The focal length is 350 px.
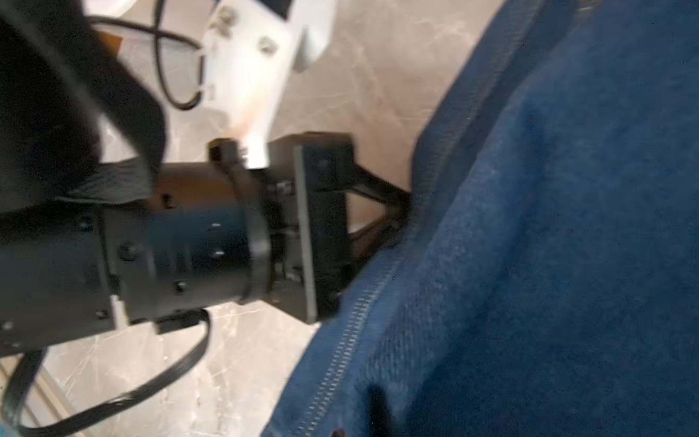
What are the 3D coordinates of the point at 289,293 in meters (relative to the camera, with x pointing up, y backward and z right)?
(-0.029, -0.141, -0.024)

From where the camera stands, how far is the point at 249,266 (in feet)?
0.439

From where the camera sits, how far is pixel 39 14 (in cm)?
6.8

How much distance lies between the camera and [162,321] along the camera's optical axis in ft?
0.415

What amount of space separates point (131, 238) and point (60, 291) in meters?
0.022

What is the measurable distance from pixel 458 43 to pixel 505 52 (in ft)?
0.112

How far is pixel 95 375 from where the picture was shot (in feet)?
1.145

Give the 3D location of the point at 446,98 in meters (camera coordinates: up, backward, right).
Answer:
(0.068, -0.219, 0.059)

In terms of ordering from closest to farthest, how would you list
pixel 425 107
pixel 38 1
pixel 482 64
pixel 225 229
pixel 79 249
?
1. pixel 38 1
2. pixel 79 249
3. pixel 225 229
4. pixel 482 64
5. pixel 425 107

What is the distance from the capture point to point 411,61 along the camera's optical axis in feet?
0.796

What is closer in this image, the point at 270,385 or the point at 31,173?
the point at 31,173

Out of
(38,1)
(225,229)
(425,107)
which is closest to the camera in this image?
(38,1)

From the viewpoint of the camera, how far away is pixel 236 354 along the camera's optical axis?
27.1cm

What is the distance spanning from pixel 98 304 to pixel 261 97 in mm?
91

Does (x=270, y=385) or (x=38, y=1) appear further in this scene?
(x=270, y=385)

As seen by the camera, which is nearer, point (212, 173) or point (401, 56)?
point (212, 173)

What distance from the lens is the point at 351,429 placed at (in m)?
0.088

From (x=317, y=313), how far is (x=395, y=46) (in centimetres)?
19.3

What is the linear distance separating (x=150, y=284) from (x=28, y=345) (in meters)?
0.035

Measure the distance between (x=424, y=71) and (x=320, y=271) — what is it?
0.165m

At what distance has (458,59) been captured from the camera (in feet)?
0.746

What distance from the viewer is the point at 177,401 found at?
29.2 centimetres

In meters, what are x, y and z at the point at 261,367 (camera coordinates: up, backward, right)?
(-0.104, -0.258, -0.065)
